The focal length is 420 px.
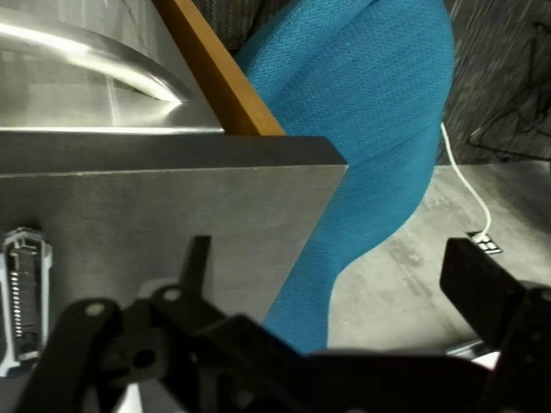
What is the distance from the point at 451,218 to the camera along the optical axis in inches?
71.31

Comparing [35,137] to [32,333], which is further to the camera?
[32,333]

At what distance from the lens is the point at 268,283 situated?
429 mm

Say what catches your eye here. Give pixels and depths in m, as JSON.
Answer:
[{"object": "steel handle", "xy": [50, 43], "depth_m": 0.258}]

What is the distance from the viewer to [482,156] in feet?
7.123

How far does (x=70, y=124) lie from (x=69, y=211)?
0.188 feet

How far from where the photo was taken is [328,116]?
93.8 centimetres

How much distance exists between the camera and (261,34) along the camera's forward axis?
25.83 inches

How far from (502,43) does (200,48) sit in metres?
1.554

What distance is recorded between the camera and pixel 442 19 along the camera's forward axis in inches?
34.65

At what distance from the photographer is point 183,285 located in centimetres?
12.1

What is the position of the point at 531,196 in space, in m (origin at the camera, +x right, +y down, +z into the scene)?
(1.240, -0.049, 2.124)

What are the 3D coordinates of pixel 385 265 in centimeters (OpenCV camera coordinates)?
(38.4, 20.8, 149.6)

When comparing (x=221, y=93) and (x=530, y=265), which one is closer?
(x=221, y=93)

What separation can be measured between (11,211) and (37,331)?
0.366 feet

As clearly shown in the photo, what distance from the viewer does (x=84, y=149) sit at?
0.253m

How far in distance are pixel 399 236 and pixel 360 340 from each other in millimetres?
528

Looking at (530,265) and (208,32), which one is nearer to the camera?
(208,32)
